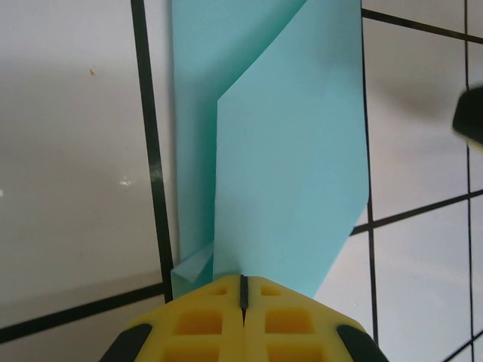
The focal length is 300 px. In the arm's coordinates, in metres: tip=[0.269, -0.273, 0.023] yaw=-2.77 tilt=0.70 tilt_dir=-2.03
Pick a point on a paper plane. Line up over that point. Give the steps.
Paper plane: at (287, 151)
Where the gripper would land: (226, 280)
Error right in the picture ≈ 0.027 m
Error up in the picture ≈ 0.046 m
Picture right, in the arm's axes = (cos(yaw), sin(yaw)) = (cos(-2.77), sin(-2.77)) = (-0.932, -0.363)
Picture up, in the arm's axes = (-sin(yaw), cos(yaw)) = (0.363, -0.932)
Move = error right * picture right + error up * picture up = 0.027 * (-0.932, -0.363) + 0.046 * (0.363, -0.932) = (-0.008, -0.053) m
Target = tip + move = (0.269, -0.273) + (-0.008, -0.053) = (0.261, -0.326) m
Length of the move = sqrt((-0.008)^2 + (-0.053)^2) = 0.054 m
Lined up to begin with (within 0.02 m)? 0.054 >= 0.02, so no
